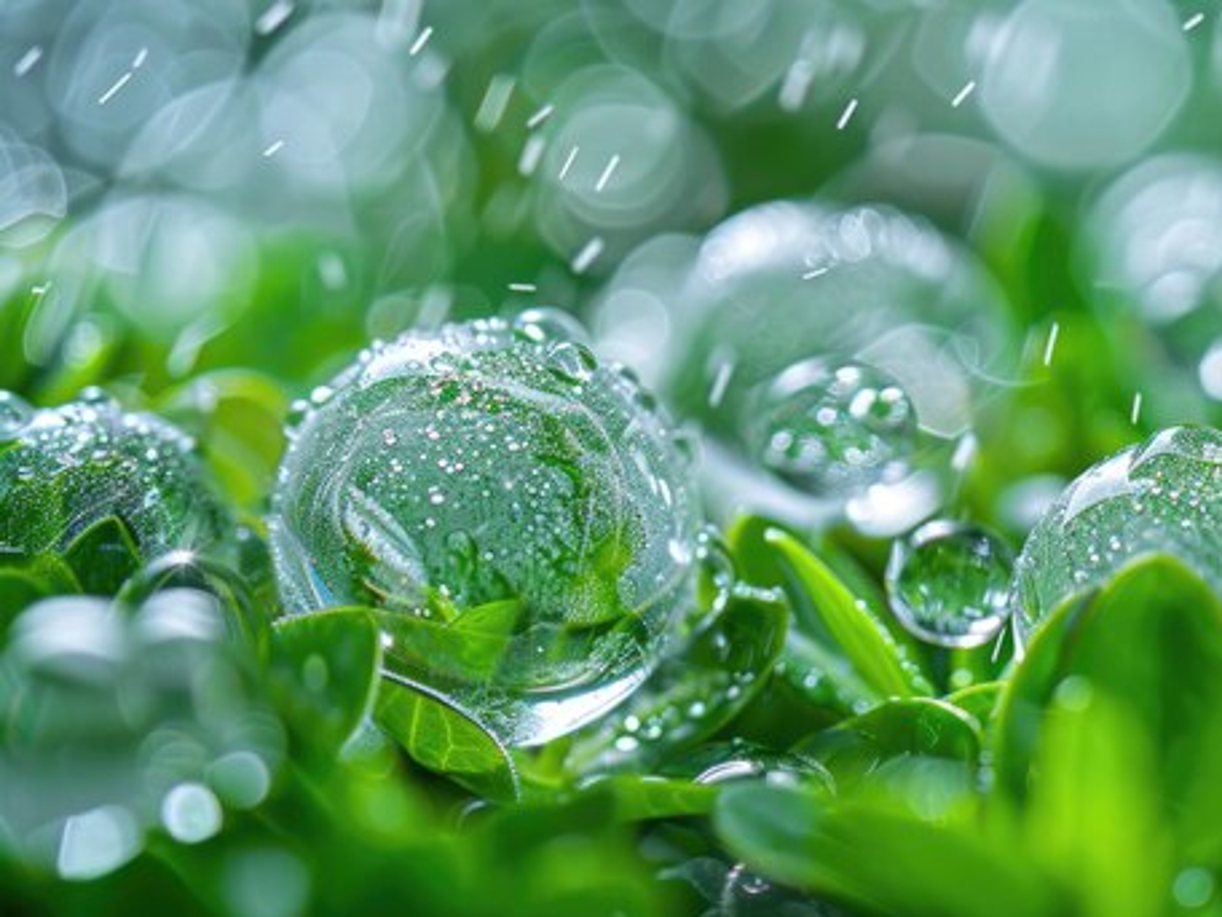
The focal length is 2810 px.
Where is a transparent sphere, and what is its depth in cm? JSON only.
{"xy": [497, 513], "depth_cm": 10.4}
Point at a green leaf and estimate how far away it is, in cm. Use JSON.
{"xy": [1156, 687], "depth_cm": 9.5}
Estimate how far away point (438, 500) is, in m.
0.104
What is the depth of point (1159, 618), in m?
0.095
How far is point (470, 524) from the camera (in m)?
0.104
